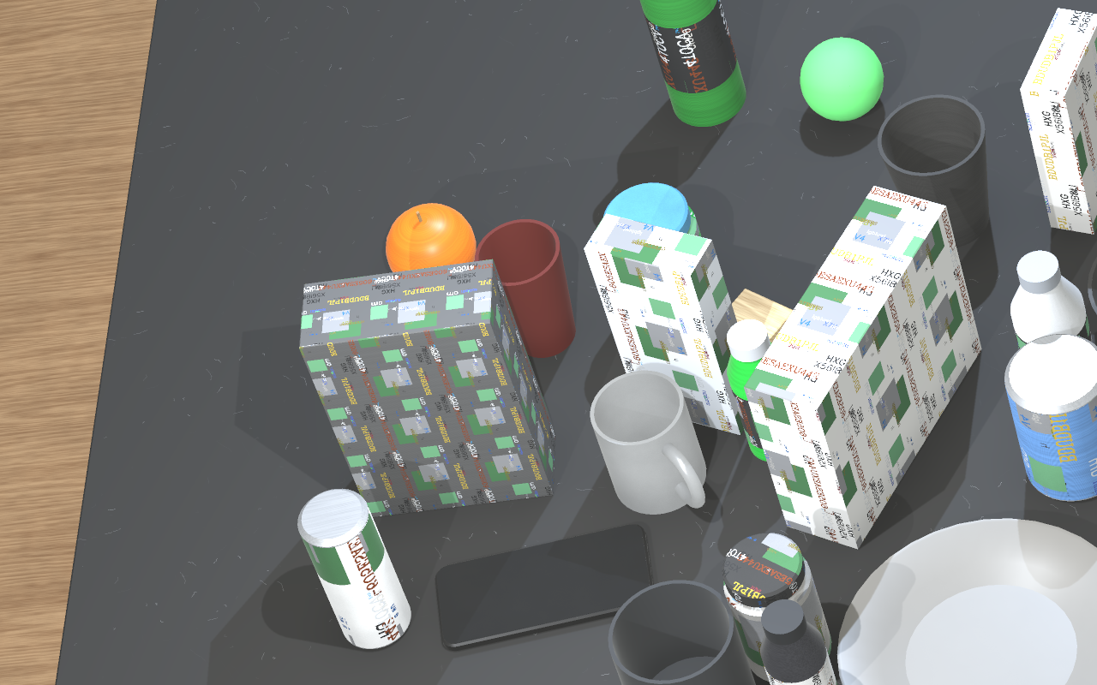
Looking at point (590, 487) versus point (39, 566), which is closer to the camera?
point (590, 487)

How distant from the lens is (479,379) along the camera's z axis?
346.3 centimetres

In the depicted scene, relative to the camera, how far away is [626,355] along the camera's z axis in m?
3.551

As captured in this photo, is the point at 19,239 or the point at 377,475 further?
the point at 19,239

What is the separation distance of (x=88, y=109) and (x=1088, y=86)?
5.908 ft

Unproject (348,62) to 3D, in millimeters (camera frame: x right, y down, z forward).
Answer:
(-165, -231, 3912)

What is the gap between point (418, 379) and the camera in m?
3.465

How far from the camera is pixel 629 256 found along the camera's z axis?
3446 millimetres

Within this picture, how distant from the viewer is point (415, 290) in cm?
345.0

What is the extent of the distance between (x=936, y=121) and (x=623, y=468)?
0.375 meters

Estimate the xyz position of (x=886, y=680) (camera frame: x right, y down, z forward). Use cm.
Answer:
(24.0, 24.0, 337.4)

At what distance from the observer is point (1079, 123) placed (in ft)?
11.591

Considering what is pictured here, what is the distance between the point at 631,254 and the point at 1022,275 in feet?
0.931

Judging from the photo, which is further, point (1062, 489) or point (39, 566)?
point (39, 566)

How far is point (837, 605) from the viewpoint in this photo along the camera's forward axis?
343.9 centimetres

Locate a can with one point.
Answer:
(1057, 413)

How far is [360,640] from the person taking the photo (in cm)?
349.9

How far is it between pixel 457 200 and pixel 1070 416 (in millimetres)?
627

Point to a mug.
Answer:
[649,443]
